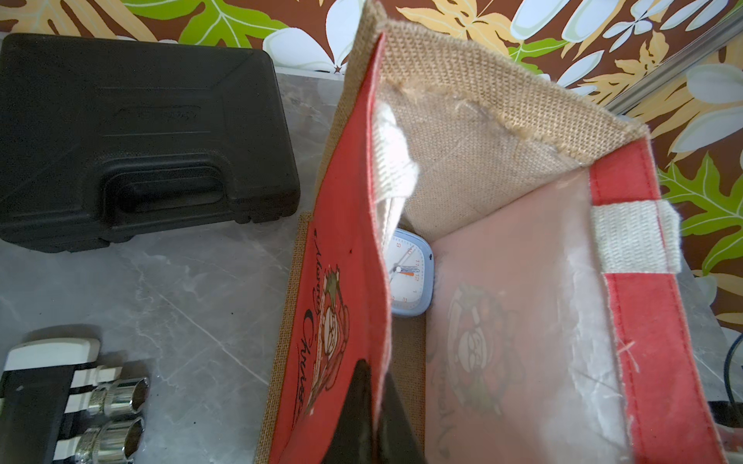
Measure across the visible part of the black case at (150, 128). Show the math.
Physical size ≈ 18.7 cm
Opposite edges: (150, 42), (150, 232)
Size in pixels = 232 − 42 = 190 px
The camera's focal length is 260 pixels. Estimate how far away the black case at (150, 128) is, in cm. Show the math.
Depth = focal length × physical size / size in pixels = 260 × 18.7 / 190 = 25.6 cm
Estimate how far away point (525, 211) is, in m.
0.206
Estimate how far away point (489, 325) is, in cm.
21.9
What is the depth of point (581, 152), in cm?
16.0
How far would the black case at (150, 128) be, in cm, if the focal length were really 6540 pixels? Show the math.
Depth = focal length × physical size / size in pixels = 6540 × 18.7 / 190 = 643.7 cm
